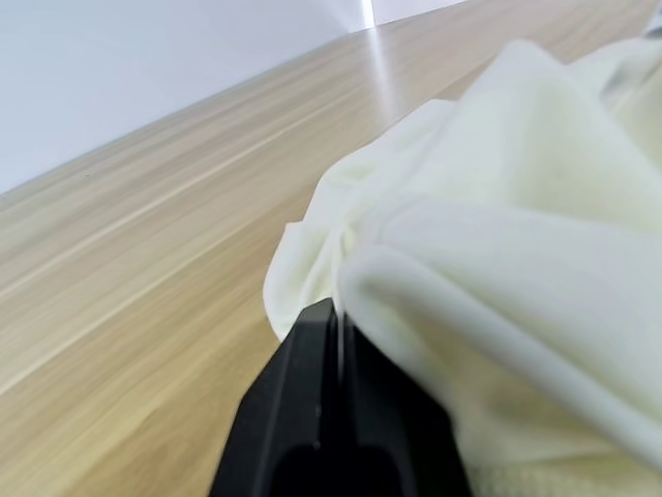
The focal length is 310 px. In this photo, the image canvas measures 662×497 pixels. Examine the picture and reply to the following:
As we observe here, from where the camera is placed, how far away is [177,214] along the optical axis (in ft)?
0.85

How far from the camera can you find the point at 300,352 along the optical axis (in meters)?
0.06

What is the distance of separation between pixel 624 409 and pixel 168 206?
309mm

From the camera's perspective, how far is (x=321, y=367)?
0.06 metres

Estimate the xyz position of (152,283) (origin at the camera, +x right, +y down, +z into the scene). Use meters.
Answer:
(-0.113, 0.009, 0.194)

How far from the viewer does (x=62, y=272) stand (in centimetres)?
23.5

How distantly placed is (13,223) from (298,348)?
0.48 m

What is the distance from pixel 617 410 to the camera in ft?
0.24

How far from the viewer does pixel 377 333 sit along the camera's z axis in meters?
0.07

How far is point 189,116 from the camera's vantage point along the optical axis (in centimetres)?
50.9

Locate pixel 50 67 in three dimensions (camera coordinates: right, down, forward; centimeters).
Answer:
(-37.0, -26.1, 39.8)

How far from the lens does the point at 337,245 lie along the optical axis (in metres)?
0.11

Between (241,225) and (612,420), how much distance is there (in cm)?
20.7

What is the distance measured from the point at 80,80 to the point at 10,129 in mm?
109

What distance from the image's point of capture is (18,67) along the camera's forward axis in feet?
1.24

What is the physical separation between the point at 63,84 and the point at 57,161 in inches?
4.00

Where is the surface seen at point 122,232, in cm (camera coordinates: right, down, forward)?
(-17.6, -3.0, 25.9)

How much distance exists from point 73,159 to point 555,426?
616mm

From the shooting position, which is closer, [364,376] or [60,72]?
[364,376]
